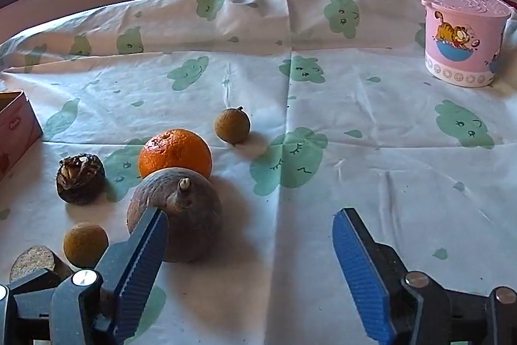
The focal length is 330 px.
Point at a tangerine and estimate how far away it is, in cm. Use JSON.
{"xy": [175, 146], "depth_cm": 18.8}
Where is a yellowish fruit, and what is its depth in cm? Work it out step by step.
Location: (231, 124)
Edge pixels: (229, 108), (235, 143)
Size in pixels = sqrt((235 - 229)^2 + (143 - 108)^2) = 36 px
Real size: about 2.6 cm
Distance from the camera = focal length * real size / size in pixels = 330 * 2.6 / 36 = 23.8 cm
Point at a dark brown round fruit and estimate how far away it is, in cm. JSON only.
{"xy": [187, 197], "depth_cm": 13.8}
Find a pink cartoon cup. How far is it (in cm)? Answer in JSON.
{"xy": [464, 24], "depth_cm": 24.4}
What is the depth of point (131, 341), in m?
0.122
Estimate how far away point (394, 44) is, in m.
0.359
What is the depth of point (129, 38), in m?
0.421
